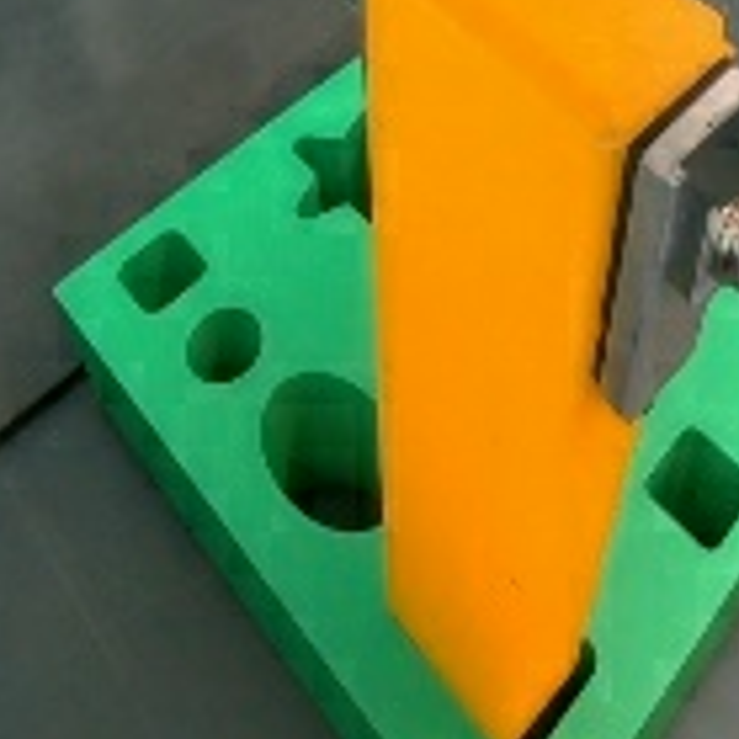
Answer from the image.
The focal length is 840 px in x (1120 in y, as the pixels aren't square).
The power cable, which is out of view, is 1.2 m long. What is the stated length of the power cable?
1.2 m
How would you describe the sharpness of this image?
The image is somewhat soft and appears to be of low resolution.
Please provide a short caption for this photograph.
Orange piece over a green shape-hole block
Farther one, pixel (x=523, y=539) or pixel (x=316, y=566)?
Pixel (x=316, y=566).
What is the distance between the camera and pixel (x=114, y=507), in cm? Write numbers in words.
Thirty-three centimetres.
I want to know how far pixel (x=358, y=603) is from the camera. Report lengths in cm. Write numbers in words.
Twenty-four centimetres.
Compare the depth of the green board located at (x=204, y=443) and pixel (x=608, y=204). Which is farther?
The green board located at (x=204, y=443).
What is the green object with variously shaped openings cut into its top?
A block with shaped holes
